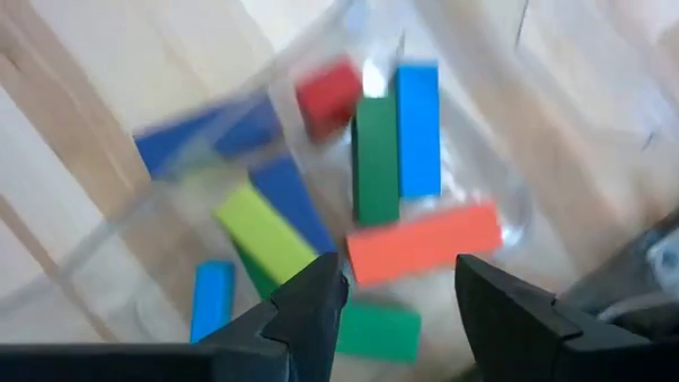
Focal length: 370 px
The gripper is over the orange bar located at (397,251) and must go to the lime-green bar block located at (259,230). Which way across the image should it move, left or right? left
From the camera's point of view, which way should the gripper move to reach the lime-green bar block located at (259,230), right or left? left
